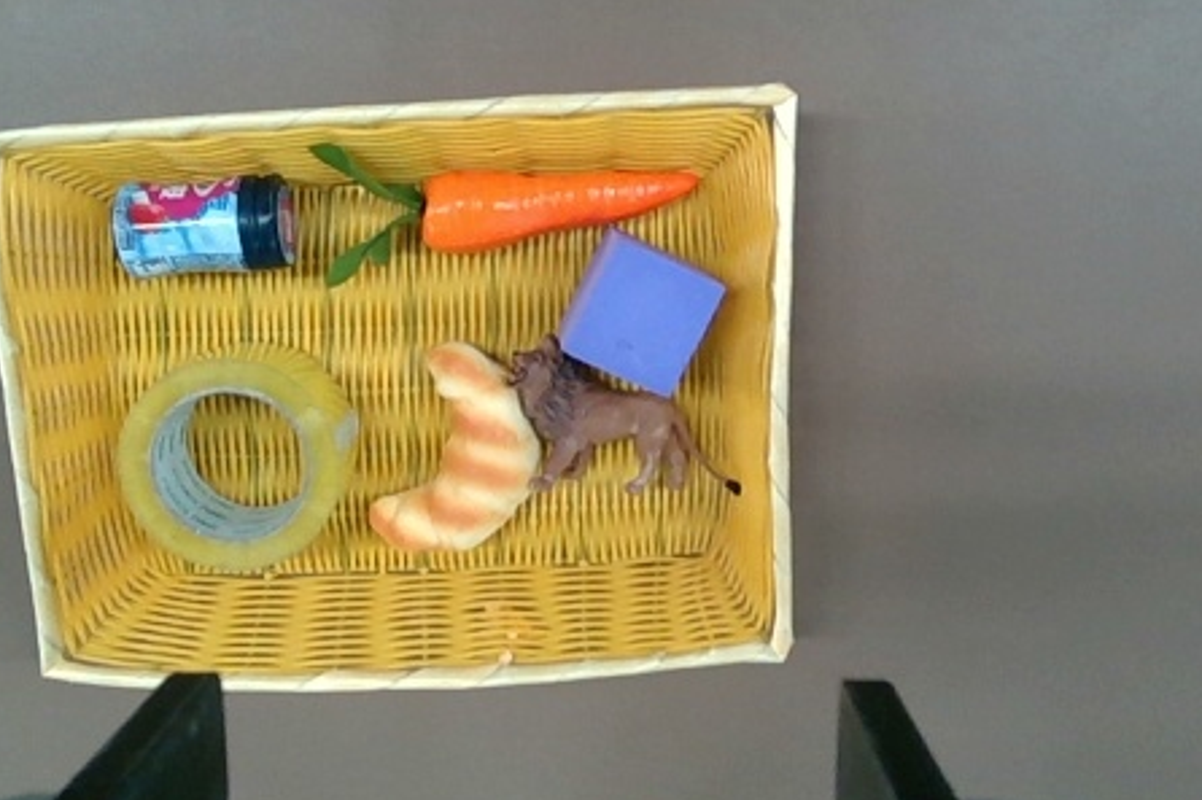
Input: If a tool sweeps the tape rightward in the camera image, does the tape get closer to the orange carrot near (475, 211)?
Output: Yes.
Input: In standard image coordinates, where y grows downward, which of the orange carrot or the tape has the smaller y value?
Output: The orange carrot.
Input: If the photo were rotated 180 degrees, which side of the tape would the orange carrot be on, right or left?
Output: Left.
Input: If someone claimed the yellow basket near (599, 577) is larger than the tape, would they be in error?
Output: No.
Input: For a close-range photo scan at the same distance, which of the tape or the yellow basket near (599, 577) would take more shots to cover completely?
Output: The yellow basket.
